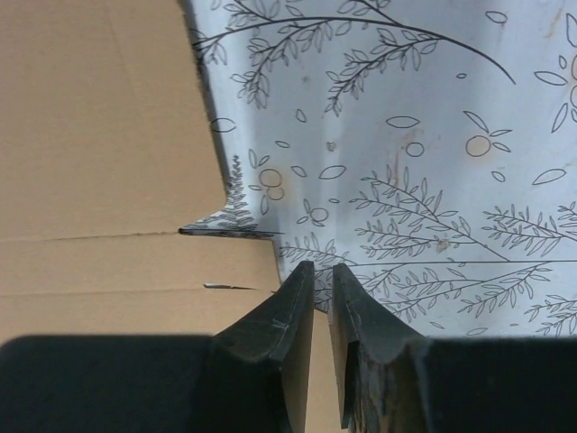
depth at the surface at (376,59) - 13.0 centimeters
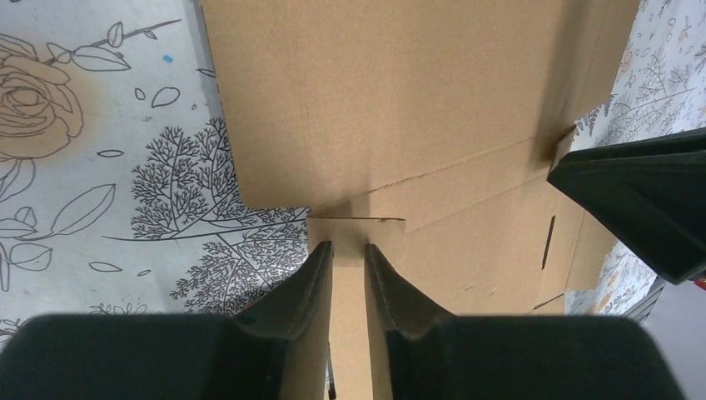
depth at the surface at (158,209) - 11.4 centimeters
